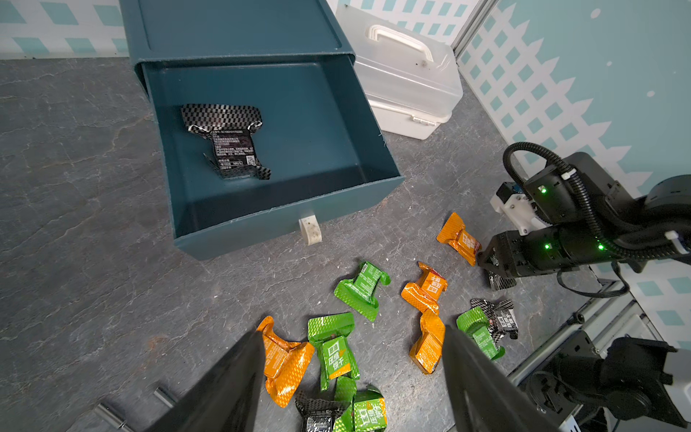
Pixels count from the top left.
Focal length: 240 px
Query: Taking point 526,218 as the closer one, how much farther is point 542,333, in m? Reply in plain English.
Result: 0.064 m behind.
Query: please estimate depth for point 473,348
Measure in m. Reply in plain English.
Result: Depth: 0.081 m.
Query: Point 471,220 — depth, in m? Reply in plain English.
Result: The camera is 0.503 m from point 471,220.
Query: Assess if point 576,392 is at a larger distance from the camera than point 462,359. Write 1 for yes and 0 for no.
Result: 1
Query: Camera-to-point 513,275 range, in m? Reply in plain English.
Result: Estimated at 0.371 m.
